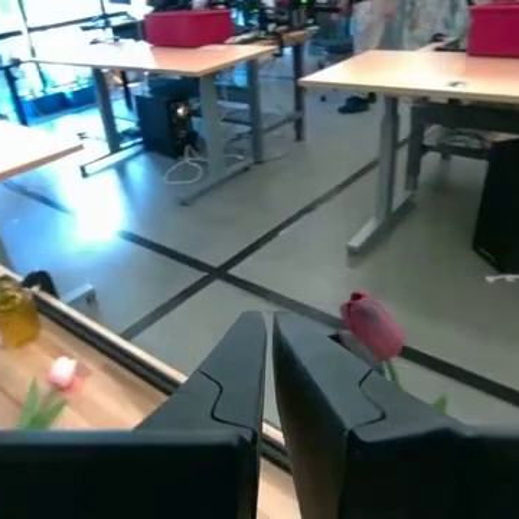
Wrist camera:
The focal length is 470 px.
To pan the camera from the maroon tulip at (374, 329) toward the yellow vase at (9, 307), which way should it turn, right or left? Left.
If the maroon tulip at (374, 329) and the yellow vase at (9, 307) swapped places, which one would move rightward in the picture, the yellow vase at (9, 307) or the maroon tulip at (374, 329)? The yellow vase.
If the gripper traveled in a straight line from the camera to each object, which trip would be longer, the yellow vase at (9, 307) or the maroon tulip at (374, 329)? The yellow vase.
If a function returns true when its first argument is nearer the camera, does `check(the maroon tulip at (374, 329), the yellow vase at (9, 307))` return true? Yes.
